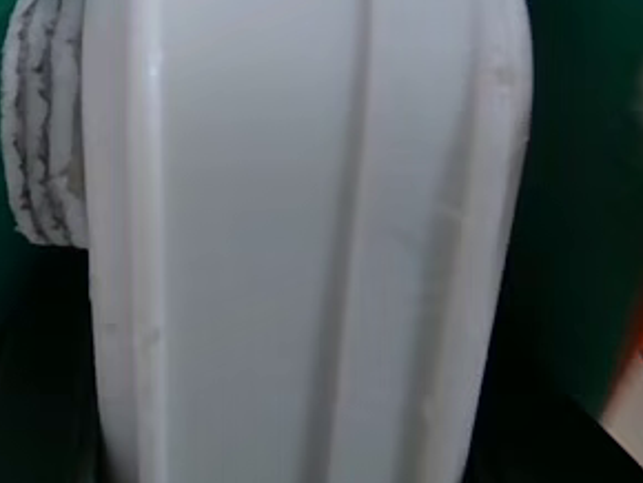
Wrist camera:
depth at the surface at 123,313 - 5.9 centimetres
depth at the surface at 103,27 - 6.0 centimetres
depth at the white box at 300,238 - 6.0 centimetres
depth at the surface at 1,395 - 6.4 centimetres
